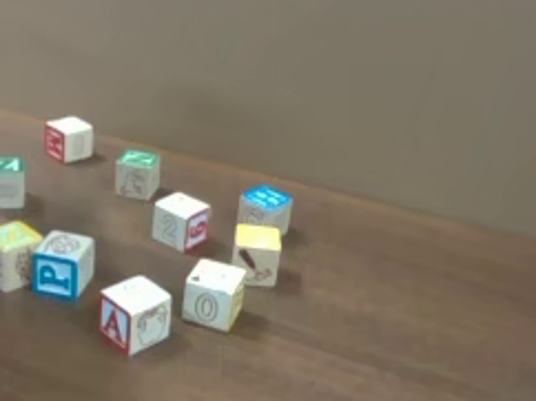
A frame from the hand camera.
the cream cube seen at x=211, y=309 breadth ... 1.3 in
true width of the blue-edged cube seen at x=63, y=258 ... 1.4 in
